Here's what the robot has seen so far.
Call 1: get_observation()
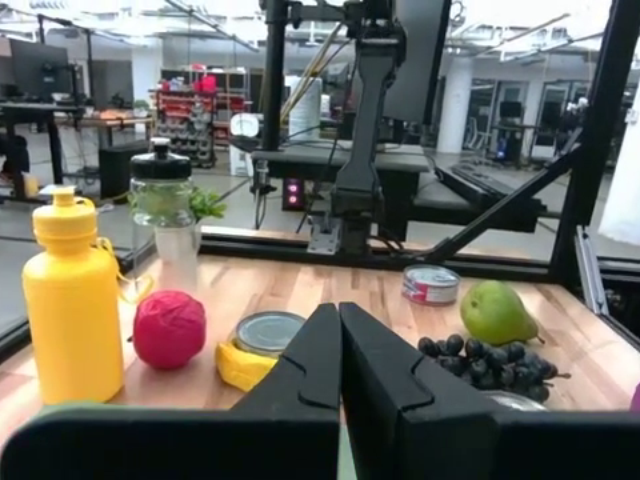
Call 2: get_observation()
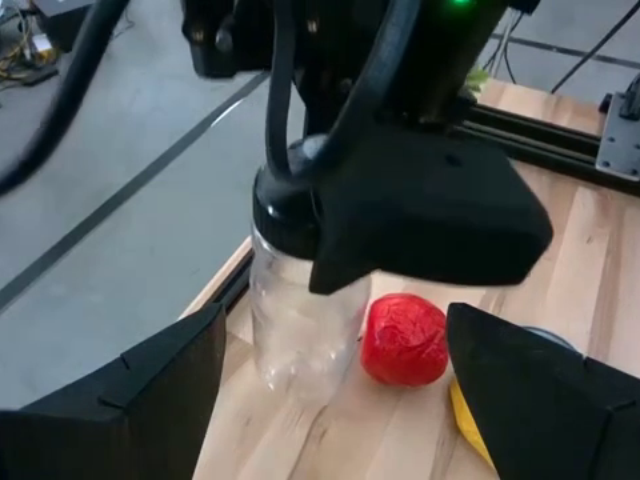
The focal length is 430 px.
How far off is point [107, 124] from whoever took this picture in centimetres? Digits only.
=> 210.9
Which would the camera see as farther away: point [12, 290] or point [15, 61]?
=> point [15, 61]
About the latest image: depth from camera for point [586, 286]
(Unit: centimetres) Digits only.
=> 46.0
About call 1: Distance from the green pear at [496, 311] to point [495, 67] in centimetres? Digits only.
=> 438.6
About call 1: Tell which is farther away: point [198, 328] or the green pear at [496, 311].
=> green pear at [496, 311]
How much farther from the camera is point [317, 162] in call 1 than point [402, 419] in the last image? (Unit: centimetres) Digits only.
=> 74.8
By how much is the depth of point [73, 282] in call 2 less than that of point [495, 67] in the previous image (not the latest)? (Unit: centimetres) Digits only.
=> 276.6
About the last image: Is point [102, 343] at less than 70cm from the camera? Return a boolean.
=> false
